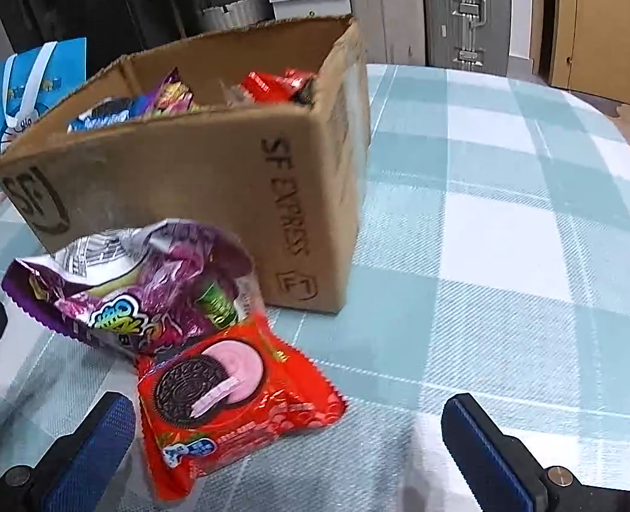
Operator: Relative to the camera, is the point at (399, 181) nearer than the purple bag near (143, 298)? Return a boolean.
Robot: false
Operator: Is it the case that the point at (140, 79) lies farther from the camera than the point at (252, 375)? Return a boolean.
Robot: true
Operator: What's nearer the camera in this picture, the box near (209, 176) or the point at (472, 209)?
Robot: It looks like the box near (209, 176) is nearer.
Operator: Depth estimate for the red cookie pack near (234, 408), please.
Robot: Approximately 13.9cm.
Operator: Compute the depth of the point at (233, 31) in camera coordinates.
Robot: It's roughly 25.1cm from the lens.
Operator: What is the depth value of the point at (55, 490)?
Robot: About 5.2cm from the camera.
